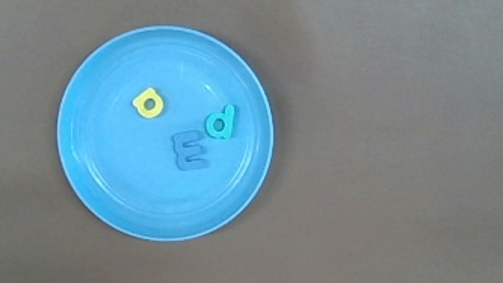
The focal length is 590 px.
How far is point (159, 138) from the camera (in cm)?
55.6
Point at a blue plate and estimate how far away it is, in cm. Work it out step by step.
Position in the image: (168, 167)
Edges: (58, 133), (272, 133)
Apparent size = 272 - 58 = 214 px
True size ~ 19.6 cm
Depth = focal length * true size / apparent size = 590 * 19.6 / 214 = 54.0 cm
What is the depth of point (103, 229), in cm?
57.2
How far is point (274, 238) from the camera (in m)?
0.57
